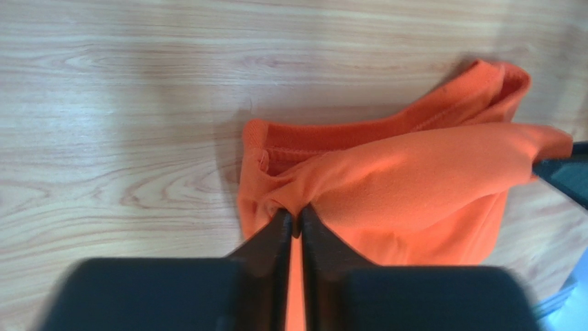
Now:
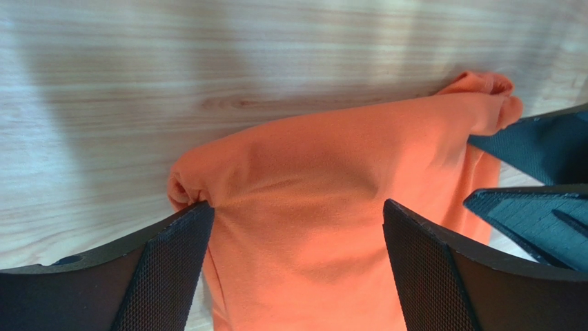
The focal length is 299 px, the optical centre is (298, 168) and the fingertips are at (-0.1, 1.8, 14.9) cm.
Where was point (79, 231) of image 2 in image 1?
[134, 170]
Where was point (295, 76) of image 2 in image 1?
[322, 40]
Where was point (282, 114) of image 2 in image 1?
[309, 75]
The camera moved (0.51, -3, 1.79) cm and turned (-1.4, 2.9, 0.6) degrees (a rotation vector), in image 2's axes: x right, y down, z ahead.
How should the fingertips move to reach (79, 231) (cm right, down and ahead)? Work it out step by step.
Match in image 1: (134, 170)
Lens distortion: small
Corrected for the turn = (134, 170) rotated by (1.4, -2.9, -0.6) degrees = (114, 164)
Shift in y = 164 - 231 = -67 px
Pixels from centre = 164 - 168 = -4 px
Depth = (focal length * move down - pixels from centre * move ahead) / shift = (299 * (-3) - (-4) * 1.79) / (-67) = (-897 - (-7.16)) / (-67) = -889.84 / (-67) = 13.3 cm
Right of the camera ~ -9.9 cm
Down from the camera ~ 2.8 cm
From the fingertips = (right, down, depth) - fingertips = (-9.9, 2.8, 13.3) - (-0.1, 1.8, 14.9) = (-9.8, 1.0, -1.6) cm
Between the fingers? no
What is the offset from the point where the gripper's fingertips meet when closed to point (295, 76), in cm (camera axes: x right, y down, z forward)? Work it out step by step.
Match in image 1: (322, 40)
Lens distortion: small
Corrected for the turn = (322, 40) rotated by (1.4, -2.9, -0.6) degrees = (306, 31)
Shift in y = 31 - 76 = -45 px
Pixels from centre = 31 - 168 = -137 px
Depth = (focal length * move down - pixels from centre * move ahead) / shift = (299 * (-3) - (-137) * 1.79) / (-45) = (-897 - (-245.23)) / (-45) = -651.77 / (-45) = 14.5 cm
Right of the camera = (x - centre x) * depth / focal length = (295 - 298) * 14.5 / 299 = -0.1 cm
Down from the camera = (y - centre y) * depth / focal length = (76 - 168) * 14.5 / 299 = -4.5 cm
From the fingertips = (right, down, depth) - fingertips = (-0.1, -4.5, 14.5) - (-0.1, 1.8, 14.9) = (0.0, -6.3, -0.4) cm
Between the fingers? no
